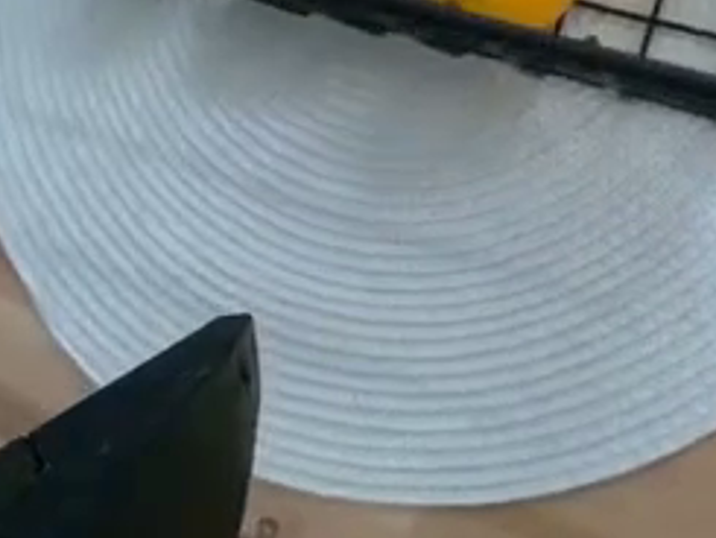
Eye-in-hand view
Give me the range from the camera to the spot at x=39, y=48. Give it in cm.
Approximately 35.6 cm.
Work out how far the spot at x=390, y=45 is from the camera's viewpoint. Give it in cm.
Approximately 31.9 cm.
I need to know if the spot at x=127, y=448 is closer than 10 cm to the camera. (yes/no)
Yes.
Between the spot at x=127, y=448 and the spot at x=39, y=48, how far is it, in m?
Approximately 0.314 m.
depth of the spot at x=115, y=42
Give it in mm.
Approximately 348 mm.
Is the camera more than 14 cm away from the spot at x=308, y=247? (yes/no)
Yes.
